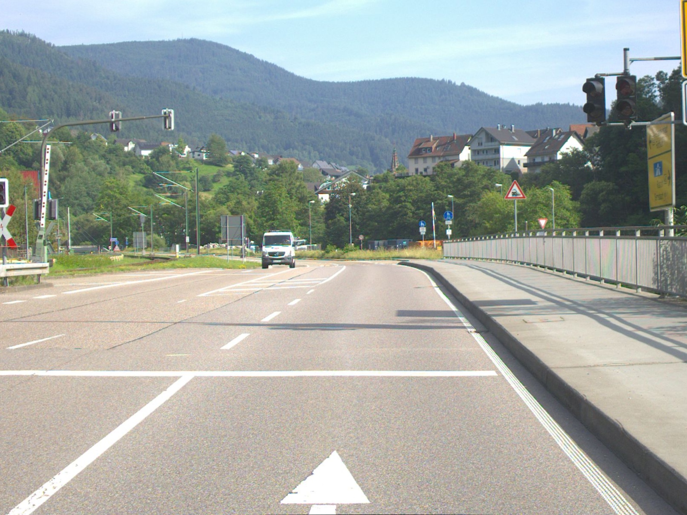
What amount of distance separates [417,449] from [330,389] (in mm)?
3928

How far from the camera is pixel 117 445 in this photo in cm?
1063

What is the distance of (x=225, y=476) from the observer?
9.36 meters

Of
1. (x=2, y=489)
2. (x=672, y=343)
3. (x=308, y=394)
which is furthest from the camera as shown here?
(x=672, y=343)

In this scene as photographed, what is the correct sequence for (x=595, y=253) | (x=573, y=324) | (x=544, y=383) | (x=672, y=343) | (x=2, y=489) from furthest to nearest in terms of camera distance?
(x=595, y=253)
(x=573, y=324)
(x=672, y=343)
(x=544, y=383)
(x=2, y=489)

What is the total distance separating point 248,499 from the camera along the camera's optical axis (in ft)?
27.8

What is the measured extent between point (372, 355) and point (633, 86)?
5490 millimetres

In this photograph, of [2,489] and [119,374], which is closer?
[2,489]

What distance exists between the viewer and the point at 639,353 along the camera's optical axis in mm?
15265

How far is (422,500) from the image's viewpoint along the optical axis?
27.5 feet

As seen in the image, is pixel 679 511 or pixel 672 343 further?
pixel 672 343

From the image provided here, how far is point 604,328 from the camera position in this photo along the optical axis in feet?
61.9

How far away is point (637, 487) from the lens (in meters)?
8.83

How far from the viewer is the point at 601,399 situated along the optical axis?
11740mm

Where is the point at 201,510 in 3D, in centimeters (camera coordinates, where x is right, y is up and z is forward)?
(-78, -138, 808)

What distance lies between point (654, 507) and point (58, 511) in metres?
3.30

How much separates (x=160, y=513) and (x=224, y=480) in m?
1.03

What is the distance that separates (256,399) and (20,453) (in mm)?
3496

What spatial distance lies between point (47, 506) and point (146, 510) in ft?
2.06

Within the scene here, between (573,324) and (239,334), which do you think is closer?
(573,324)

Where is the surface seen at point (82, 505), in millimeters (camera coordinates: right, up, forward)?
(-1467, -1385, 8297)

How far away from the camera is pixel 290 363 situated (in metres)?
17.0

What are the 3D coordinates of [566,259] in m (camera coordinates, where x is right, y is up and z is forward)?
(6.21, -0.06, 40.81)
